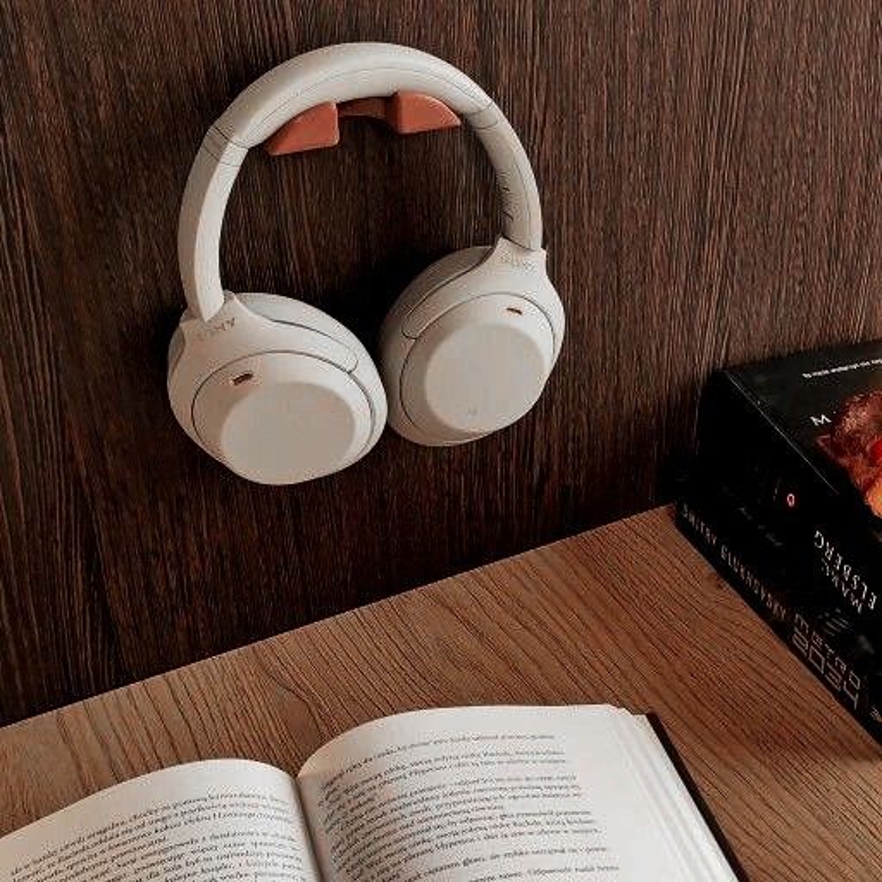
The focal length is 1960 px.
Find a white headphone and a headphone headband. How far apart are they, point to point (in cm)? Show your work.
White headphone: pixel (314, 360), depth ≈ 87.9 cm
Headphone headband: pixel (322, 88), depth ≈ 83.0 cm
Difference in the image plane ≈ 11.4 cm
Depth difference = 87.9 − 83.0 = 4.9 cm
Straight-line distance = √(difference in the image plane² + depth difference²) = √(11.4² + 4.9²) = 12.4 cm
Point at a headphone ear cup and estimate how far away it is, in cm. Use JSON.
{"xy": [276, 390], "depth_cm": 87.2}
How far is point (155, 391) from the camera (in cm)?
91.7
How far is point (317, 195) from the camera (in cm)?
89.5
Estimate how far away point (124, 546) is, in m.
0.956
